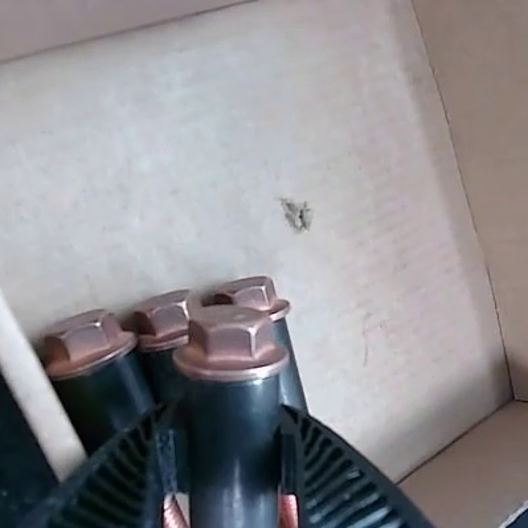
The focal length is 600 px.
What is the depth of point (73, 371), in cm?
13.3
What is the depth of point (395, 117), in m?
0.192
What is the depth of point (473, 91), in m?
0.188
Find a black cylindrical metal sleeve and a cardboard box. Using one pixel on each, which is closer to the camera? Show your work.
Black cylindrical metal sleeve: at (233, 417), depth: about 11.0 cm
Cardboard box: at (86, 162), depth: about 14.7 cm
Comparison: 11.0 < 14.7
Closer: black cylindrical metal sleeve
